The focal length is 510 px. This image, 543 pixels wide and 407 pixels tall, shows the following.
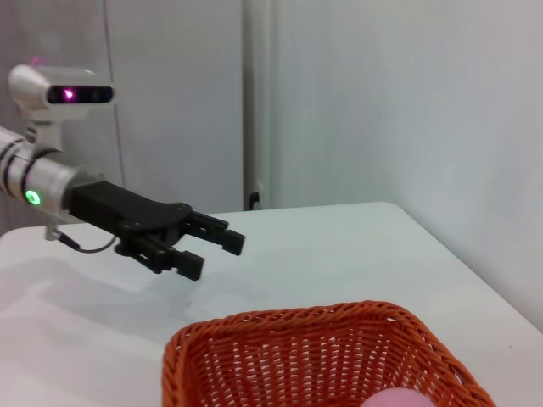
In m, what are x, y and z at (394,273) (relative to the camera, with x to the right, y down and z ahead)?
(0.153, 0.089, 0.669)

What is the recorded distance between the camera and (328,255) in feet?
2.326

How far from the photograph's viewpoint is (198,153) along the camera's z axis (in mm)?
1694

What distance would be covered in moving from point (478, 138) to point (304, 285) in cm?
29.0

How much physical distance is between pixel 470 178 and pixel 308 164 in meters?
0.684

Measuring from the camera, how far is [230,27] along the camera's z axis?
5.074ft

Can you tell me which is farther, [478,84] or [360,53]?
[360,53]

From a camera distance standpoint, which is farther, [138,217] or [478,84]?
[478,84]

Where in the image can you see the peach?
[397,398]

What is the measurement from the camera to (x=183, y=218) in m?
0.478

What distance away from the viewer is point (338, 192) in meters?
1.154

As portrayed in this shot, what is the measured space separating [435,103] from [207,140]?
3.431 feet

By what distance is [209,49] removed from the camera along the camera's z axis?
155.8 cm

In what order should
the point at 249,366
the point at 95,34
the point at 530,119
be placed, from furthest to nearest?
the point at 95,34 → the point at 530,119 → the point at 249,366

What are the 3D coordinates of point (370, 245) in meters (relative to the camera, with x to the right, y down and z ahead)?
(0.134, 0.059, 0.739)

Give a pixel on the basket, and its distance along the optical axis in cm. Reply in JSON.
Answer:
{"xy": [314, 356], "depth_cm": 42.9}

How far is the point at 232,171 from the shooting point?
1755mm

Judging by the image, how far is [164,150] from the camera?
1.659 meters

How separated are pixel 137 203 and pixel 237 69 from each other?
1.204 m
